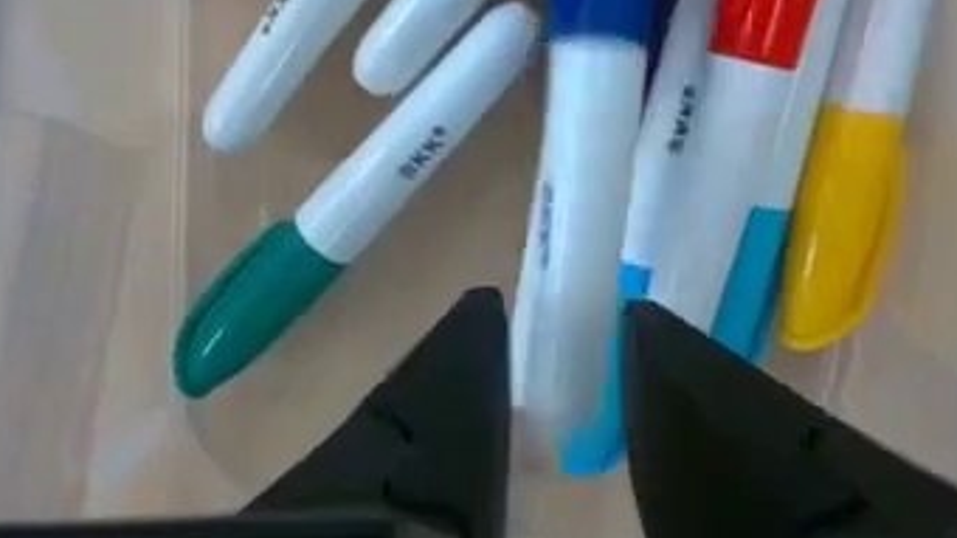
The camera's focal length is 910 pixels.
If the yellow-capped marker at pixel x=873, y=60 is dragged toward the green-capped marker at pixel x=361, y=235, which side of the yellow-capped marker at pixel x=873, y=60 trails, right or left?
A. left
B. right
B
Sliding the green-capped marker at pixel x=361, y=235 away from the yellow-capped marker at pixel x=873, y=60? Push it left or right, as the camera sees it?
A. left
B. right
A
